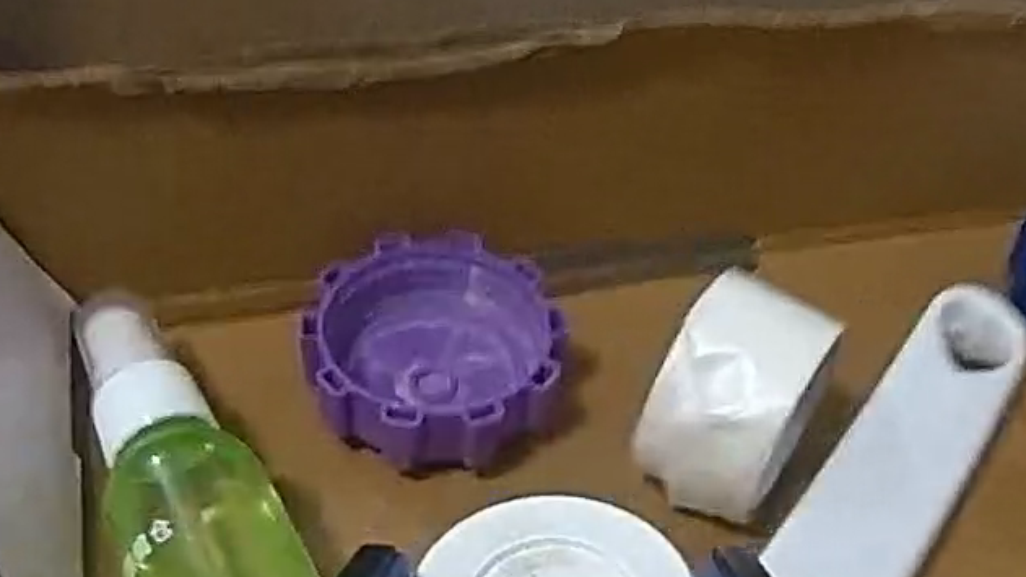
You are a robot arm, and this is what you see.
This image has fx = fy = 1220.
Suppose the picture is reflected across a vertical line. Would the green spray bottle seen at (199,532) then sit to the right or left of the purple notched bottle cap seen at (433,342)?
Right.
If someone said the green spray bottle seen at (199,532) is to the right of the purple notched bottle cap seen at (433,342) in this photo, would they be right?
No.
